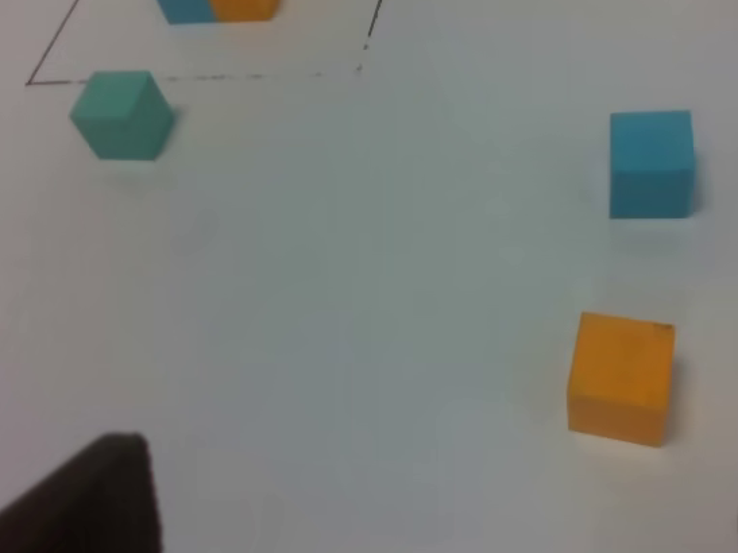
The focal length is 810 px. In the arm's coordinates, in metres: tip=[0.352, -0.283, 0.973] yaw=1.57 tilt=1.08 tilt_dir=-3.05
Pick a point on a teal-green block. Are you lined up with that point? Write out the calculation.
Teal-green block: at (123, 115)
Going straight down, the gripper lands: below the picture
Gap right in the picture ≈ -0.216 m
Gap up in the picture ≈ 0.336 m
Picture right, in the arm's axes = (cos(yaw), sin(yaw)) = (cos(1.57), sin(1.57)) = (0.001, 1.000)
Picture up, in the arm's axes = (-sin(yaw), cos(yaw)) = (-1.000, 0.001)
Move = gap right × picture right + gap up × picture up = -0.216 × (0.001, 1.000) + 0.336 × (-1.000, 0.001) = (-0.336, -0.216) m
New position = tip + move = (0.352, -0.283) + (-0.336, -0.216) = (0.016, -0.499) m
Distance to move = √((-0.336)² + (-0.216)²) = 0.399 m
Lined up (within 0.02 m)? 0.399 ≥ 0.02, so no
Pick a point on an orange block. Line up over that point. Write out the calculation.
Orange block: at (622, 378)
Going straight down, the gripper lands: below the picture
Gap right in the picture ≈ 0.051 m
Gap up in the picture ≈ 0.125 m
Picture right, in the arm's axes = (cos(yaw), sin(yaw)) = (cos(1.57), sin(1.57)) = (0.001, 1.000)
Picture up, in the arm's axes = (-sin(yaw), cos(yaw)) = (-1.000, 0.001)
Move = gap right × picture right + gap up × picture up = 0.051 × (0.001, 1.000) + 0.125 × (-1.000, 0.001) = (-0.125, 0.051) m
New position = tip + move = (0.352, -0.283) + (-0.125, 0.051) = (0.227, -0.232) m
Distance to move = √((-0.125)² + 0.051²) = 0.135 m
Already lined up (within 0.02 m)? 0.135 ≥ 0.02, so no
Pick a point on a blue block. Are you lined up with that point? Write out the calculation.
Blue block: at (652, 165)
Going straight down, the gripper lands: below the picture
Gap right in the picture ≈ 0.084 m
Gap up in the picture ≈ 0.240 m
Picture right, in the arm's axes = (cos(yaw), sin(yaw)) = (cos(1.57), sin(1.57)) = (0.001, 1.000)
Picture up, in the arm's axes = (-sin(yaw), cos(yaw)) = (-1.000, 0.001)
Move = gap right × picture right + gap up × picture up = 0.084 × (0.001, 1.000) + 0.240 × (-1.000, 0.001) = (-0.240, 0.084) m
New position = tip + move = (0.352, -0.283) + (-0.240, 0.084) = (0.112, -0.199) m
Distance to move = √((-0.240)² + 0.084²) = 0.254 m
Lined up (within 0.02 m)? 0.254 ≥ 0.02, so no
